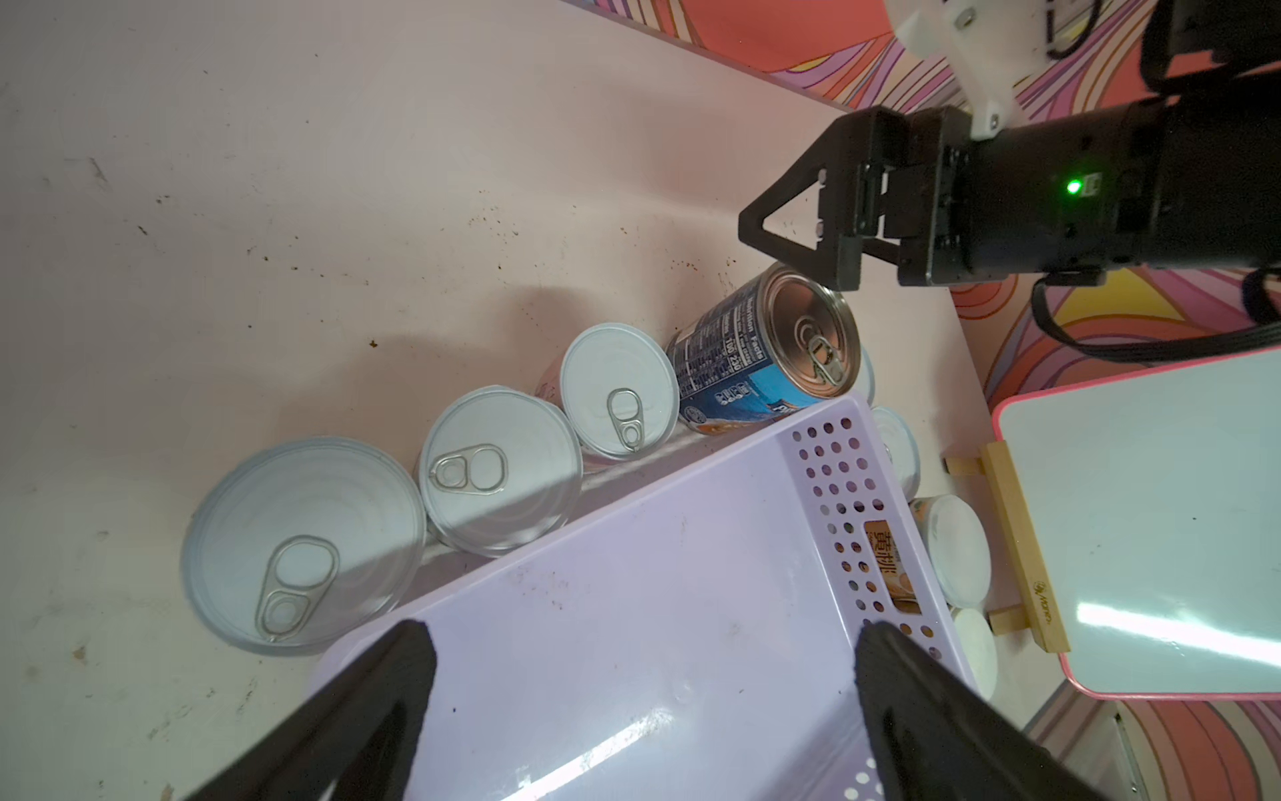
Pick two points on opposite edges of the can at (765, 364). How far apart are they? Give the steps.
Actual size ≈ 7.7 cm
Endpoints: (737, 290), (785, 414)
Apparent size = √((785 - 737)² + (414 - 290)²) = 133 px
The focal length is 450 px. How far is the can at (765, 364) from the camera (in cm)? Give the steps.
Distance from the camera = focal length · actual size / apparent size = 450 · 7.7 / 133 = 26.1 cm
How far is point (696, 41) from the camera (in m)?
0.49
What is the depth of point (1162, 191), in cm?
15.1
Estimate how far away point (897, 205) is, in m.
0.20
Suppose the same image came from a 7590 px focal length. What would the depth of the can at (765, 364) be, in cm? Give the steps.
Distance from the camera = focal length · actual size / apparent size = 7590 · 7.7 / 133 = 439.4 cm
